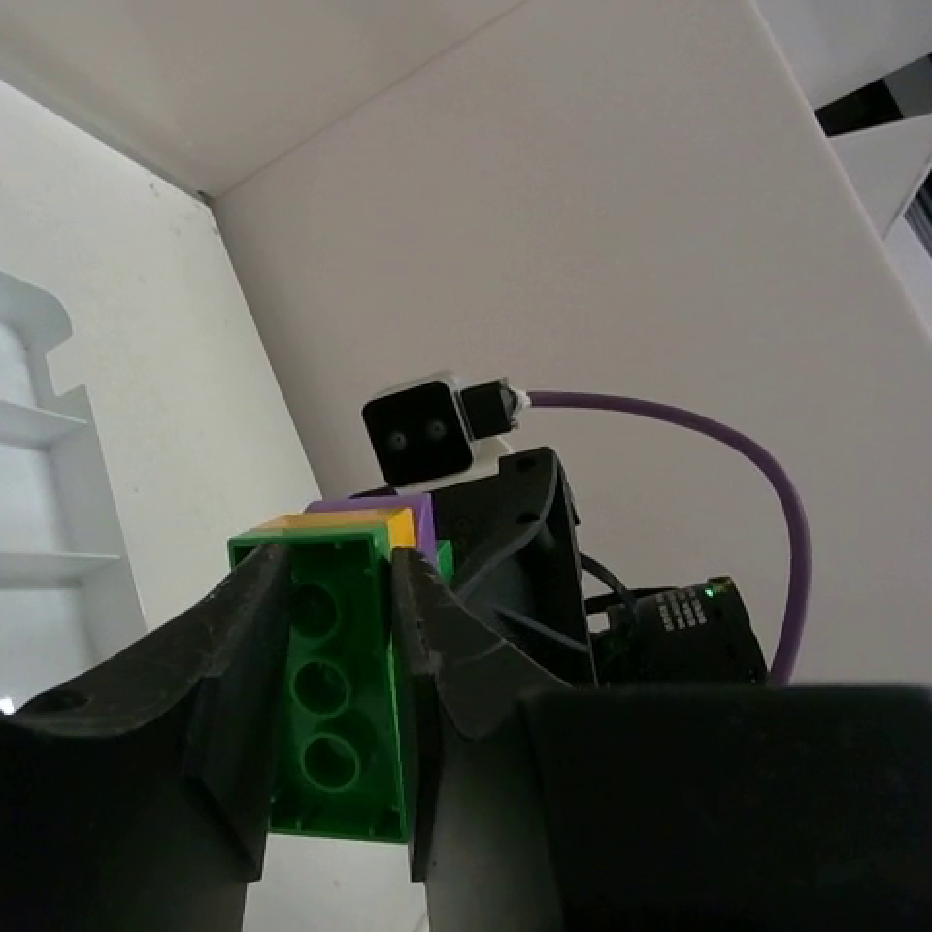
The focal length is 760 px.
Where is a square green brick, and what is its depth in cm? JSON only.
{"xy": [340, 787], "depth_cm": 14.2}
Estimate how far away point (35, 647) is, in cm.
36.5
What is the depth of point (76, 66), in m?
0.598
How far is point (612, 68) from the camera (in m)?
0.702
